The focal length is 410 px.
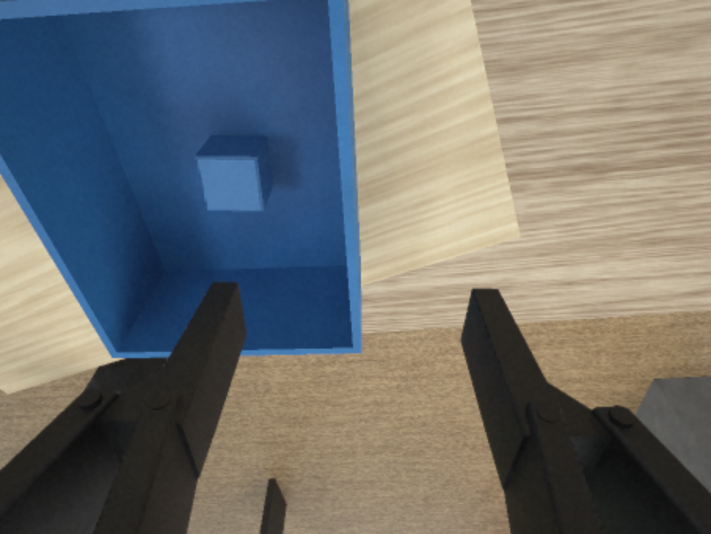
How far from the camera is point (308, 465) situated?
5.814 feet

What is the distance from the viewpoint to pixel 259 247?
0.960 feet

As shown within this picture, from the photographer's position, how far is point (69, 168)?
20.9 cm

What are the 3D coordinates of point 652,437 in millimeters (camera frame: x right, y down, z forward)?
(59, 34, 84)

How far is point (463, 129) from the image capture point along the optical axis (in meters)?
0.244

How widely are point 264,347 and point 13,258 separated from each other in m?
0.218

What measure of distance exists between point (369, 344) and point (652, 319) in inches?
32.39

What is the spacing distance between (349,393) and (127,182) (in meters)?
1.302

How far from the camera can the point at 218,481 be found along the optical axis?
6.133ft

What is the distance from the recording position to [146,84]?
0.225 m

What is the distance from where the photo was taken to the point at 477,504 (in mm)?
1979

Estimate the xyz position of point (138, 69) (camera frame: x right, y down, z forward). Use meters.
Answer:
(-0.118, -0.107, 0.220)

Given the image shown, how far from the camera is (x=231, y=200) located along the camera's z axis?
0.232m

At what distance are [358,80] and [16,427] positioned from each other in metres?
2.075
